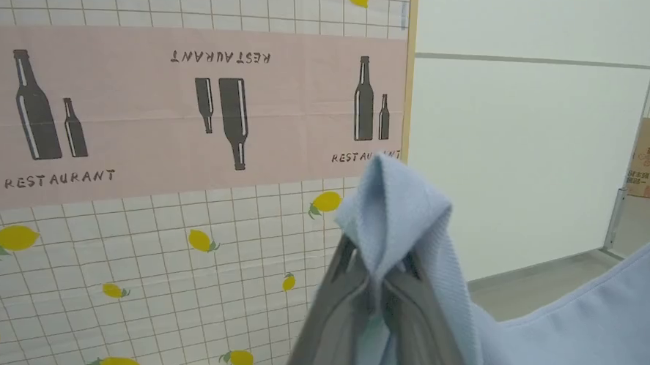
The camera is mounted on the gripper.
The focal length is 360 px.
(1) Estimate the distance from the camera to the patterned wall located at [114, 134].
Solution: 0.677 m.
